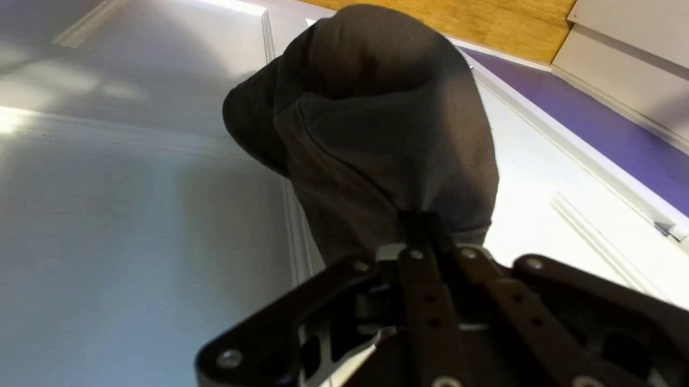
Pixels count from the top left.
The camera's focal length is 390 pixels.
Depth-wise, of the spot at pixel column 12, row 328 and the spot at pixel column 619, row 120, the nearer is the spot at pixel column 12, row 328.
For the spot at pixel column 669, row 122 versus the spot at pixel column 515, row 233, closer to the camera is the spot at pixel column 515, row 233.
In the real scene, the spot at pixel column 669, row 122 and the spot at pixel column 515, row 233 are separated by 0.83 m, point to point.
From the camera's viewpoint, the closer of the spot at pixel column 197, row 226 and the spot at pixel column 339, row 281 is the spot at pixel column 339, row 281.
